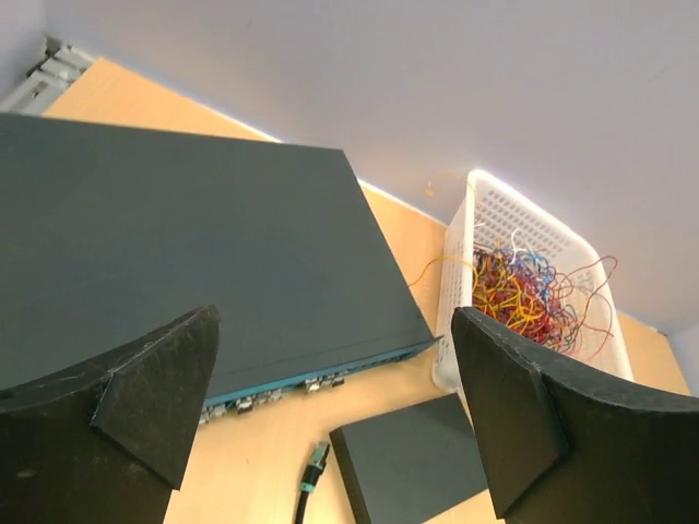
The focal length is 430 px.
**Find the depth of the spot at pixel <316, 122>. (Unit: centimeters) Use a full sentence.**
In camera coordinates, the spot at pixel <316, 122> has a depth of 56.5 centimeters.

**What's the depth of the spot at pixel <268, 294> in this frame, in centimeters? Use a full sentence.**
Relative to the camera, the spot at pixel <268, 294> sits at a depth of 39.8 centimeters.

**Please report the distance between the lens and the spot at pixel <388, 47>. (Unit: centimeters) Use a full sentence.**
The camera is separated from the spot at pixel <388, 47> by 48.0 centimeters.

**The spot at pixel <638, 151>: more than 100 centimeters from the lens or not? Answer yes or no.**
no

